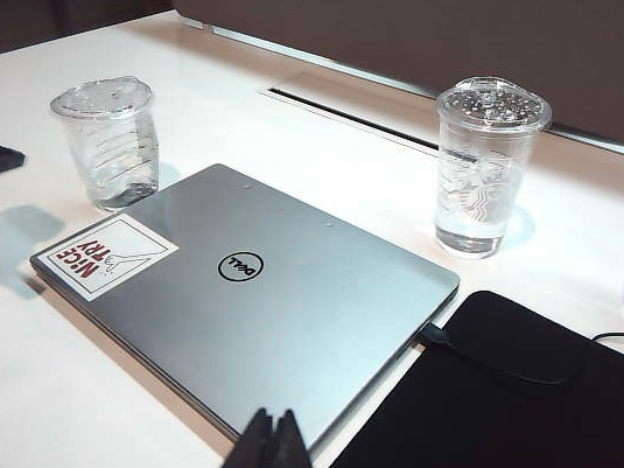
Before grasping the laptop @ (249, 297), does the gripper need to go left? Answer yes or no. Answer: yes
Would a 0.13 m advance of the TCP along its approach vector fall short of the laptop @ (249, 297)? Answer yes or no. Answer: yes
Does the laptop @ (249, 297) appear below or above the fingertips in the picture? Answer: above
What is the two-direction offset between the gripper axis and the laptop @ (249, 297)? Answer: 0.063 m to the left and 0.202 m down
